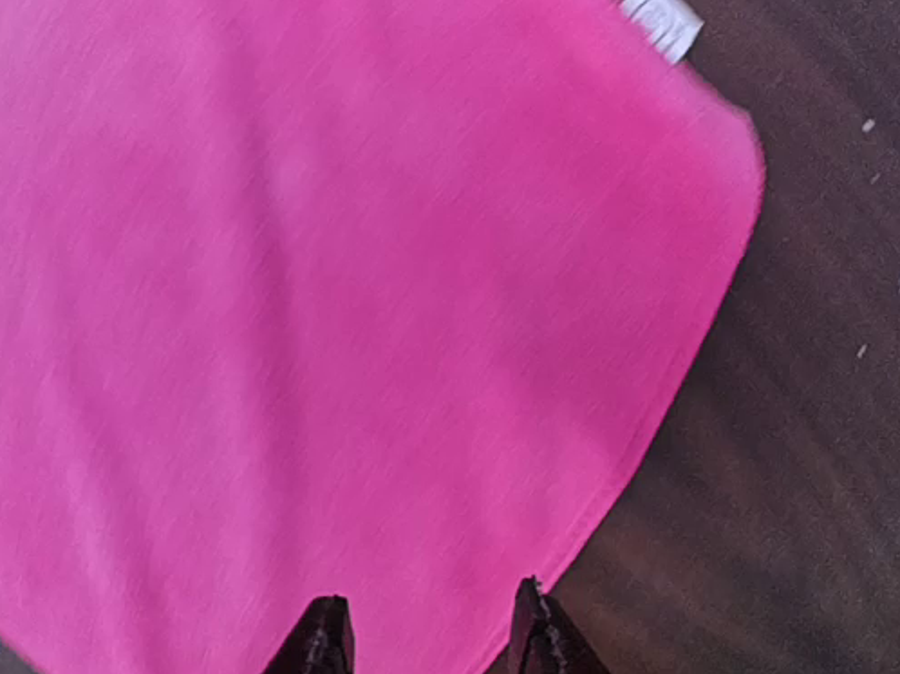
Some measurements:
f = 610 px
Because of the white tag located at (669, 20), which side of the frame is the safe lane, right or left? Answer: left
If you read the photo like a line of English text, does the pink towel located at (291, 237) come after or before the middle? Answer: before
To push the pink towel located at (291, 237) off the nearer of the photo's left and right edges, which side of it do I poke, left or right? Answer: right
